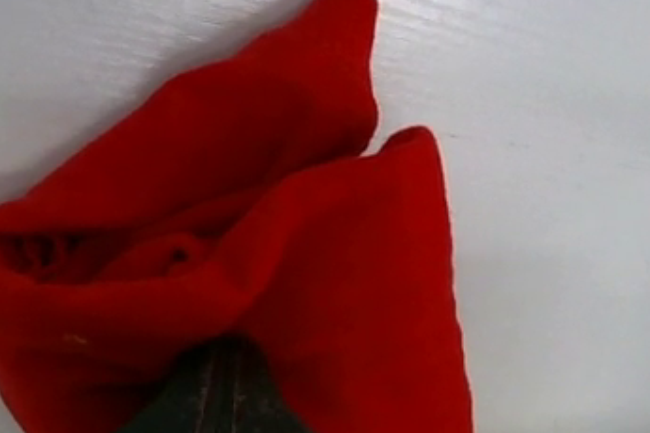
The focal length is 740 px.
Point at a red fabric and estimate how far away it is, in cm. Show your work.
Location: (228, 213)
Opposite edges: (5, 399), (446, 215)
Size in the image = √((446 − 5)² + (399 − 215)²) = 478 px
Real size ≈ 9.8 cm
Distance = focal length × real size ÷ size in the image = 740 × 9.8 ÷ 478 = 15.2 cm
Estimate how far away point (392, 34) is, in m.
0.159
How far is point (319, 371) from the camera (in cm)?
15.3
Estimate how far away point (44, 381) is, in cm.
13.4
